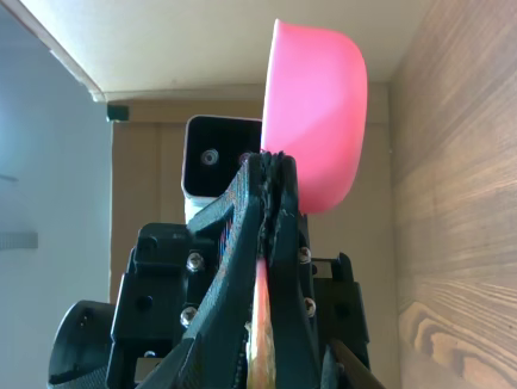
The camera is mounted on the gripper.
Prompt: What's the distance to the pink scoop from the camera position? Roughly is fine.
Response: Roughly 5 in.

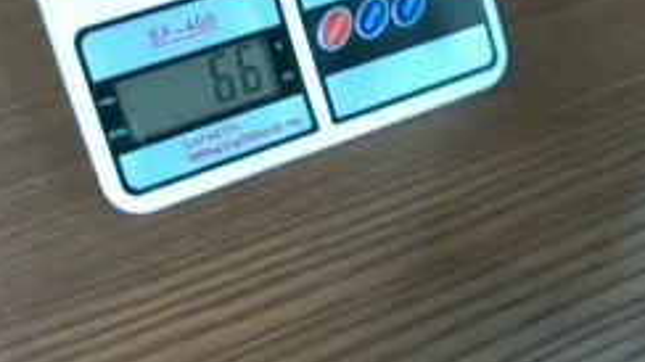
Prompt: What's the distance to the display from the camera position? Roughly is fine.
Response: Roughly 11 in.

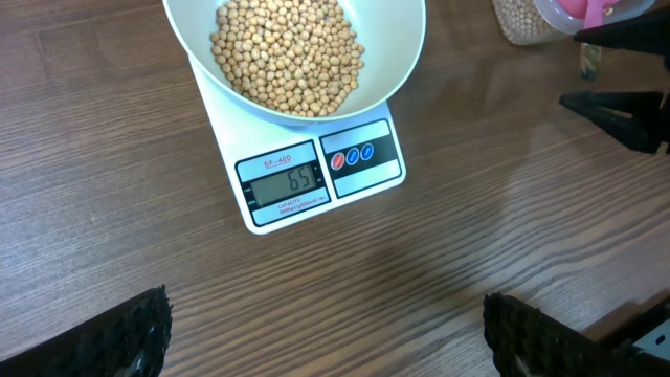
Prompt: What's the distance to the bowl from the camera position? Roughly is fine.
Response: Roughly 11 in.

